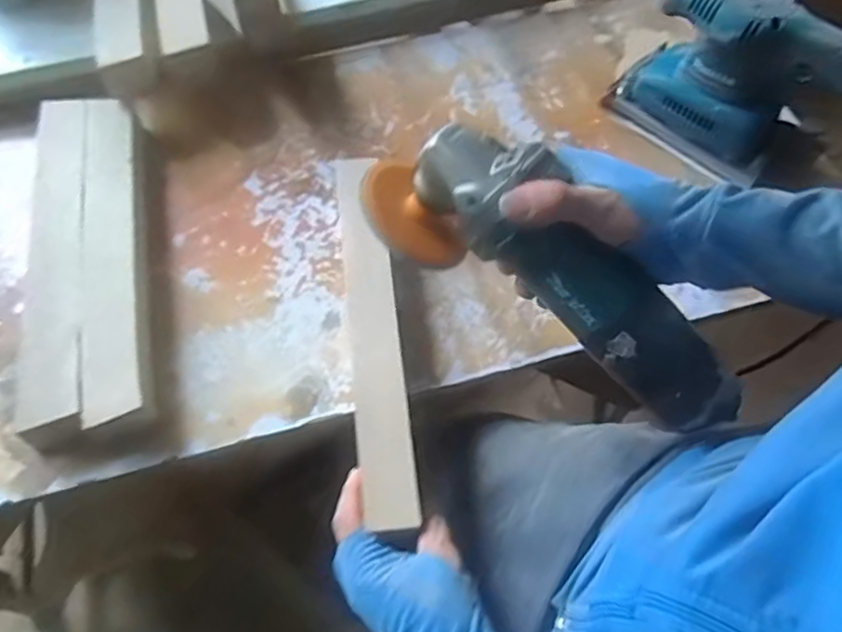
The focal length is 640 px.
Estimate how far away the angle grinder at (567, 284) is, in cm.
42.8
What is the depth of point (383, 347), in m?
0.497
